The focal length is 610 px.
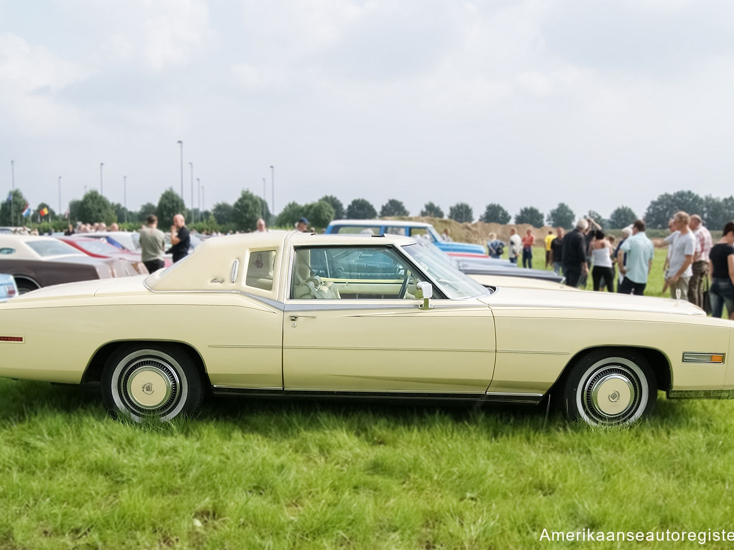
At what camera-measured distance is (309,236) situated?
444 cm

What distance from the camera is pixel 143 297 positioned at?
13.4 feet

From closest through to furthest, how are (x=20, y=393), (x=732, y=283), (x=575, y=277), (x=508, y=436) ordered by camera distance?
(x=508, y=436), (x=20, y=393), (x=732, y=283), (x=575, y=277)

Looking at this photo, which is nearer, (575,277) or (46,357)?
(46,357)

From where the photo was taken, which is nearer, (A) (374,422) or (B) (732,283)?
(A) (374,422)

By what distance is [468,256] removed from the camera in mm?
13674

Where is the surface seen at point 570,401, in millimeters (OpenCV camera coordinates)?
(1349, 840, 4091)

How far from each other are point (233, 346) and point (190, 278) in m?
0.63

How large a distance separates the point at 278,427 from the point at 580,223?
8.37 m

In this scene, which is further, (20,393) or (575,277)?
(575,277)

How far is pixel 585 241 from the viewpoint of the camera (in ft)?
36.2

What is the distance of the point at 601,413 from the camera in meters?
4.12

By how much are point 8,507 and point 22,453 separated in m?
0.63

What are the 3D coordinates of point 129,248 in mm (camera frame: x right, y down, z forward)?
(-6179, -691, 15847)

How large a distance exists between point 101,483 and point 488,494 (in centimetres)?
206

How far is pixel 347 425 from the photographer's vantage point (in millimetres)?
4088

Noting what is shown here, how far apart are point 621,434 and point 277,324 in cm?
231

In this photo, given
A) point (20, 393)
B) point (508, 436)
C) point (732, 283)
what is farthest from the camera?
point (732, 283)

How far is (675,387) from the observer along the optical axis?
407 cm

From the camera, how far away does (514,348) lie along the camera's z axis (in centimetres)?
398

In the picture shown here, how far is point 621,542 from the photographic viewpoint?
2829 millimetres

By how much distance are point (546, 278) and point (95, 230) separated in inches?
819

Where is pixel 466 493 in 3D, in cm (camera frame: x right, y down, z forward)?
(52, 114, 322)
